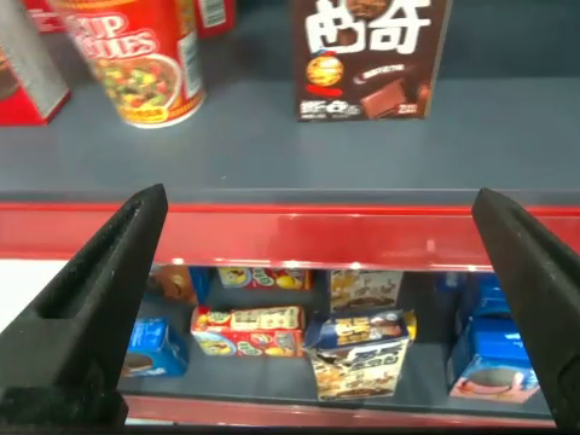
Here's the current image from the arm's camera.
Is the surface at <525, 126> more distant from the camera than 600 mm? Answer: nope
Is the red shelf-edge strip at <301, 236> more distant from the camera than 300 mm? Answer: nope
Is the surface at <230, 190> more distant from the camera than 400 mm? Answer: nope
